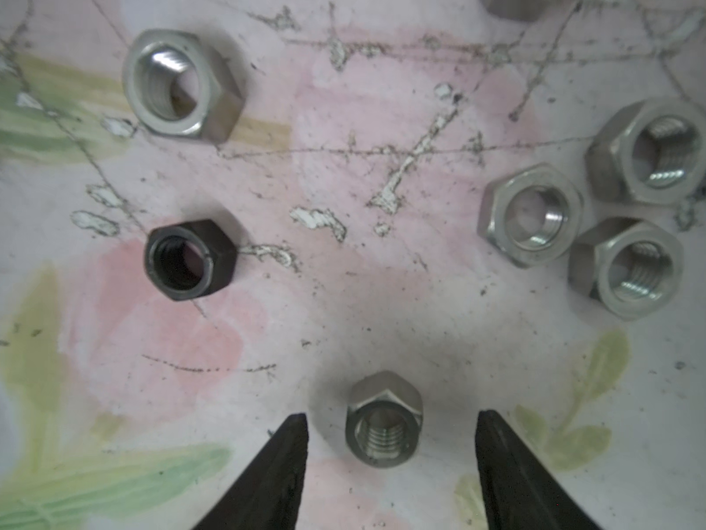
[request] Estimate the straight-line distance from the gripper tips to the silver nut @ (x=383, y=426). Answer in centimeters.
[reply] 0.6
